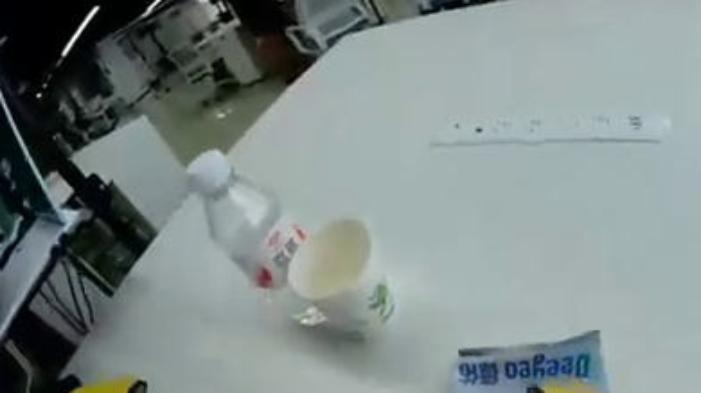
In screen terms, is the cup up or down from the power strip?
down
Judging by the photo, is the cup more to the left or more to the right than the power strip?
left
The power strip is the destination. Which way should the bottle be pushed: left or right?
right
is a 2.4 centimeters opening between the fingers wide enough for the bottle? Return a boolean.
false
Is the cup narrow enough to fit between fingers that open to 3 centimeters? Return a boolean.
false
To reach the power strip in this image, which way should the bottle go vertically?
up
